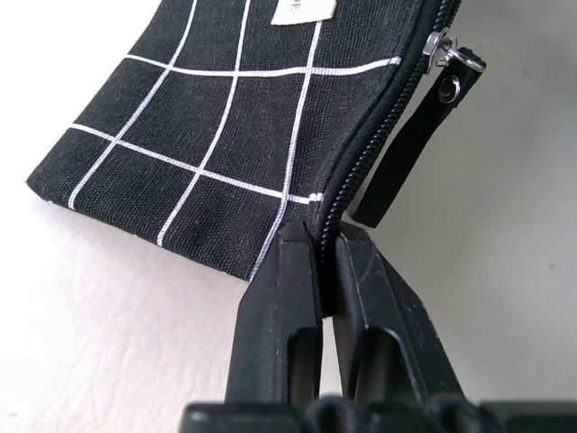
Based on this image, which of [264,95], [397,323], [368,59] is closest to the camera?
[397,323]

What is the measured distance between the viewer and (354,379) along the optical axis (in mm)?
67

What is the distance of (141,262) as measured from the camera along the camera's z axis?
14.1 cm

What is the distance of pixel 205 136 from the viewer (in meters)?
0.14

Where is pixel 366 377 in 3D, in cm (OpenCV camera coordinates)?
(1.4, 3.0, 6.6)

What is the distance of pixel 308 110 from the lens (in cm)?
12.3

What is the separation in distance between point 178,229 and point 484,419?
0.352ft

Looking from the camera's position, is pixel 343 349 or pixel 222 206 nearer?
pixel 343 349

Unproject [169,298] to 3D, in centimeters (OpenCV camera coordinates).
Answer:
(-4.6, 3.1, 13.7)

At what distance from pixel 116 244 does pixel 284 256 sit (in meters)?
0.10

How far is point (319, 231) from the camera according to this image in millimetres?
84

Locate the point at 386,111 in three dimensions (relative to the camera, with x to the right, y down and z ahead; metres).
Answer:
(0.025, -0.027, 0.090)

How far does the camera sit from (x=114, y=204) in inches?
5.28

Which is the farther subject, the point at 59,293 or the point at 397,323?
the point at 59,293

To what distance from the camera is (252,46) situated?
0.482 ft

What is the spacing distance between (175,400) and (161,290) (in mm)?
40

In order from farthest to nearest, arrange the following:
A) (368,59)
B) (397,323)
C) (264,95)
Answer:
(264,95) > (368,59) > (397,323)

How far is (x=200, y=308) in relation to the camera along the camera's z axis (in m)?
0.14

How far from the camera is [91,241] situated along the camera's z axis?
143mm

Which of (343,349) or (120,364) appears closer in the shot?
(343,349)

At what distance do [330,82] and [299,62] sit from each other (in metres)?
0.02

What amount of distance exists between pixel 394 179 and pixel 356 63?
0.128 feet

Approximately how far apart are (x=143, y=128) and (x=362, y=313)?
0.409 ft
